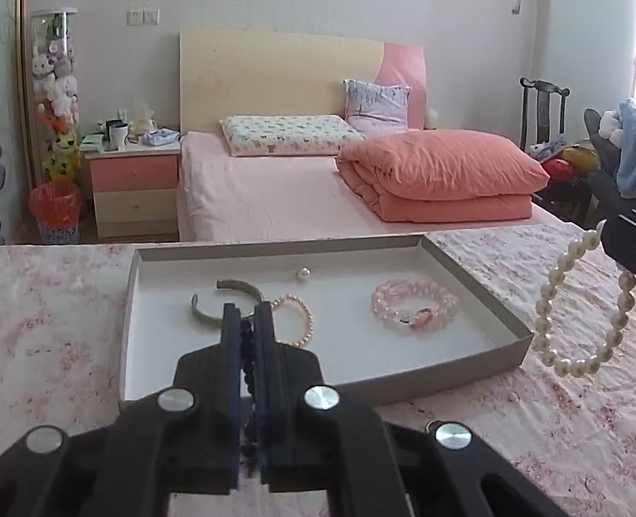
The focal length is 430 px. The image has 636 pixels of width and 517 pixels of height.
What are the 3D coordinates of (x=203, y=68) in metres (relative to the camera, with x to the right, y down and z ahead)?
(-0.573, -0.982, 1.983)

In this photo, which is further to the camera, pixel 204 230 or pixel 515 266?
pixel 204 230

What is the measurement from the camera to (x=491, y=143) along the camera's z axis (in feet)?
4.80

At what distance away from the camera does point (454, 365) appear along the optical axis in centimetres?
29.7

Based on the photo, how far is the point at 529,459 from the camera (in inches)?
9.90

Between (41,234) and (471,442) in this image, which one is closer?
(471,442)

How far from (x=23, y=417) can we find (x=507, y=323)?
0.40m

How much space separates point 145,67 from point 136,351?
82.54 inches

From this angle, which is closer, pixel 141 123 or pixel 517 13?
pixel 141 123

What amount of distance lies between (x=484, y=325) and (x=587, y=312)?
16.5cm

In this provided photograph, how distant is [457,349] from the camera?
0.36 meters

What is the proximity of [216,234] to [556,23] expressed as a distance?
9.549 ft

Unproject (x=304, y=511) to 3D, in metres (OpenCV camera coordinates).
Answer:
(-0.002, 0.147, 0.216)

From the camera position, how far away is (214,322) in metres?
0.35

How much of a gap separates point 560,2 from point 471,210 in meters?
2.28

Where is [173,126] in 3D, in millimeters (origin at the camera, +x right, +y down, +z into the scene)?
(-775, -716, 2136)

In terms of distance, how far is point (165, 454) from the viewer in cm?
6.6

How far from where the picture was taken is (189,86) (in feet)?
6.55

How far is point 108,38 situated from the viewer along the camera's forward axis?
1796mm

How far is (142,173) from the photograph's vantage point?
72.97 inches

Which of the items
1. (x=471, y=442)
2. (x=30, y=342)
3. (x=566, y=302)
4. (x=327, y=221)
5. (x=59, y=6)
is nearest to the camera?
(x=471, y=442)

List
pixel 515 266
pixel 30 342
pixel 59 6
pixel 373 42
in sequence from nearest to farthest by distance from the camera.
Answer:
pixel 30 342 → pixel 515 266 → pixel 59 6 → pixel 373 42
